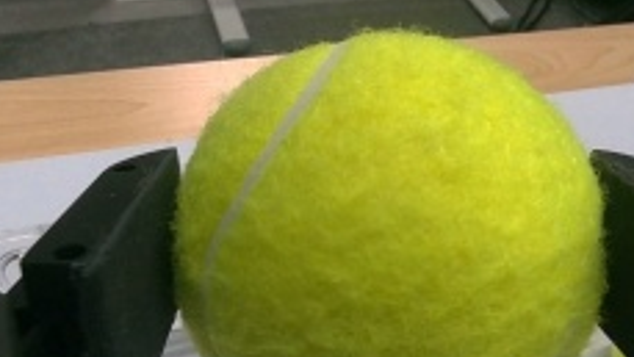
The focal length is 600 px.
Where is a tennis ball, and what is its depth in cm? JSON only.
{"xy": [388, 255], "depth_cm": 7.8}
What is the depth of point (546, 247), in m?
0.084
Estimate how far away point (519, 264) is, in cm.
8.2
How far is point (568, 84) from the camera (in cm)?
46.7
